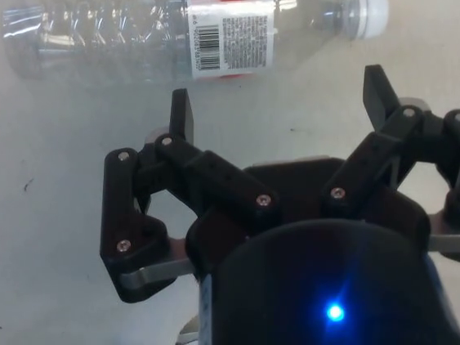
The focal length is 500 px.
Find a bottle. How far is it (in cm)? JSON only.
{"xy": [190, 29], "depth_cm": 28.1}
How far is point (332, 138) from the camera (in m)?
0.409
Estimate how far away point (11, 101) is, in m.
0.372
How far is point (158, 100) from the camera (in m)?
0.378
